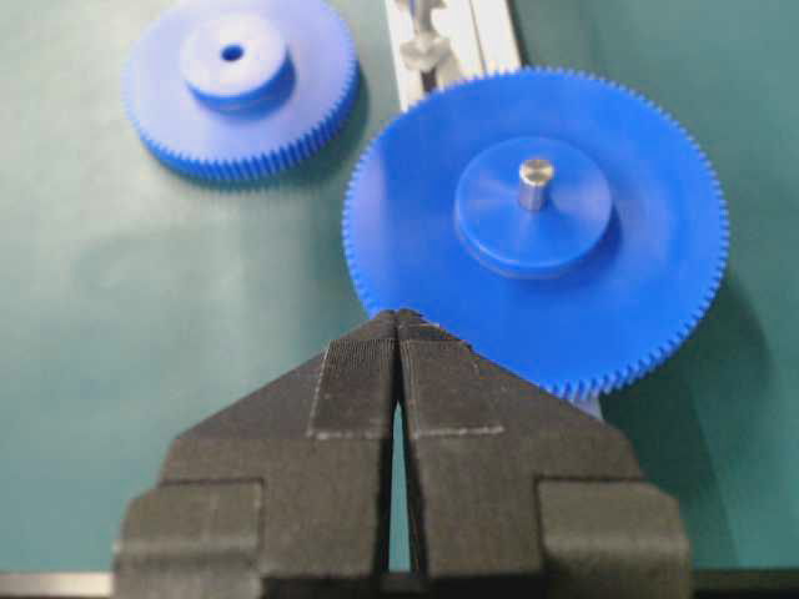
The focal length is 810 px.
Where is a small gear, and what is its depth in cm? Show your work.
Pixel: (240, 86)
Edges: (124, 91), (356, 91)
Span in the image = 356 − 124 = 232 px
Actual span ≈ 11.8 cm
Depth = focal length × actual span ÷ span in the image = 810 × 11.8 ÷ 232 = 41.2 cm
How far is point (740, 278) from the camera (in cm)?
35.4
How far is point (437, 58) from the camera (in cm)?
38.0
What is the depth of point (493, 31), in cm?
39.2
